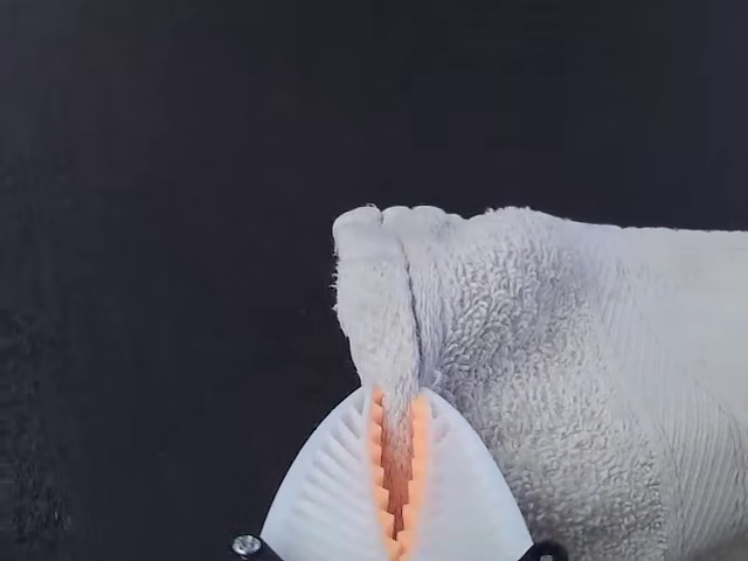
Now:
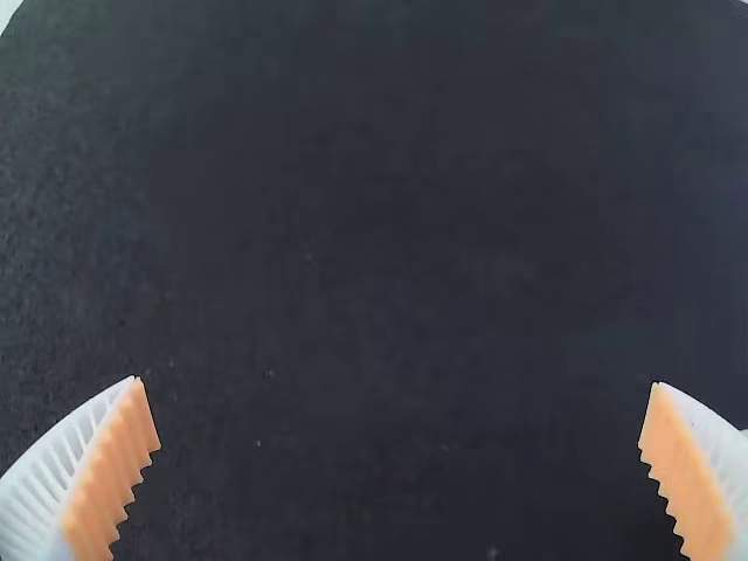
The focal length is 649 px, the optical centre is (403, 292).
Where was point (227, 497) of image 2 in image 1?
[183, 299]
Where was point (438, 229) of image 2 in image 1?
out of view
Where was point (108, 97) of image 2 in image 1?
out of view
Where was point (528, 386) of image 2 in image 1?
[547, 144]
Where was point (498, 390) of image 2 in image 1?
[511, 149]
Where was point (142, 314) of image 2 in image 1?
[90, 117]
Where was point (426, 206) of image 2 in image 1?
out of view
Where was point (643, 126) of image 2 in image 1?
out of view
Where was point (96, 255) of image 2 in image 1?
[45, 74]
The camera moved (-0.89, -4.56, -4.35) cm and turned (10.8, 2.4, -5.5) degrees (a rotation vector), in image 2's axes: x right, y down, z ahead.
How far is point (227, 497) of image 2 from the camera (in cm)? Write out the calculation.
Same point in image 1: (183, 299)
Lens distortion: too large to triangulate
Depth ≈ 21.7 cm
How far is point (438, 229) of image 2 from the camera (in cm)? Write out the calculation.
Same point in image 1: out of view, so can't triangulate
Depth ≈ 31.0 cm
